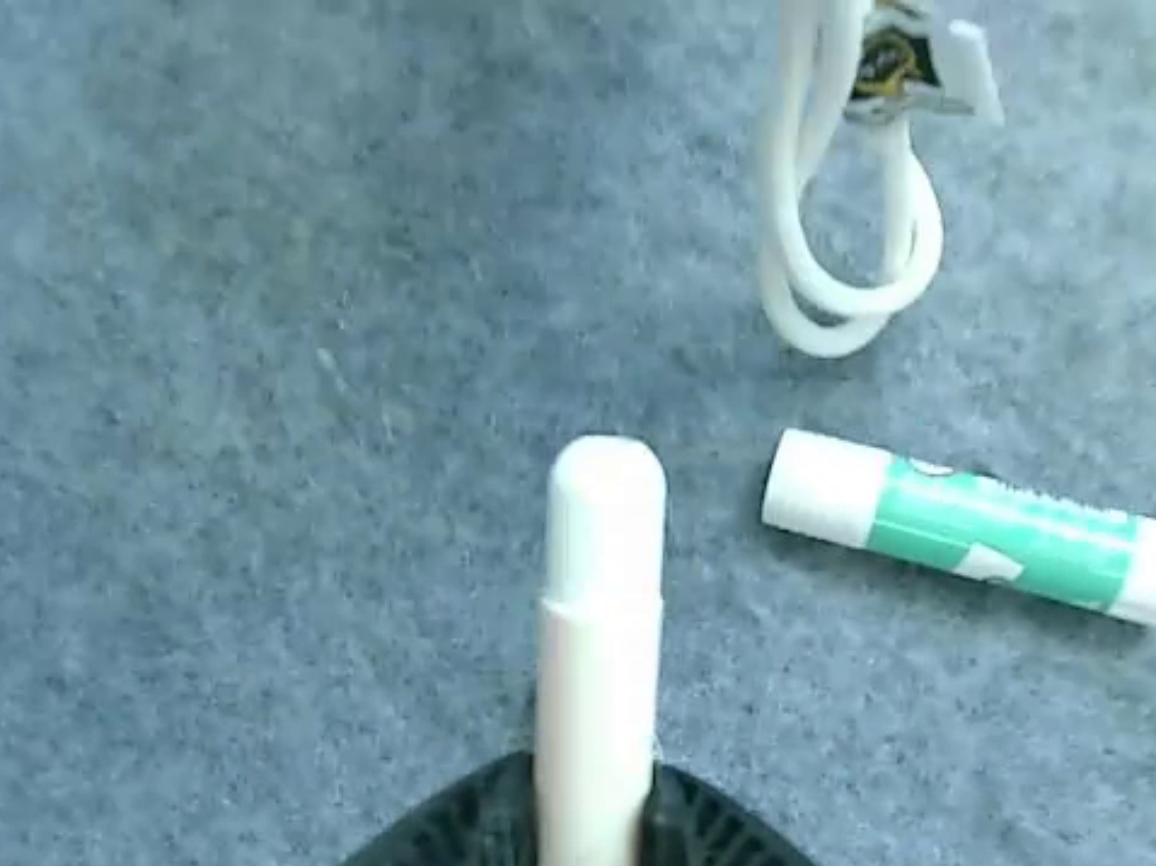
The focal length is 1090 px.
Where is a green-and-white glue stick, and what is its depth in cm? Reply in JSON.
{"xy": [985, 523], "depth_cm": 21.0}
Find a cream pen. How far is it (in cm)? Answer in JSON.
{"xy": [596, 630], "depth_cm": 10.8}
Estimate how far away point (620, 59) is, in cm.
25.4
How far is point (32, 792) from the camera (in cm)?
25.5
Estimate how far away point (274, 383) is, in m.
0.257
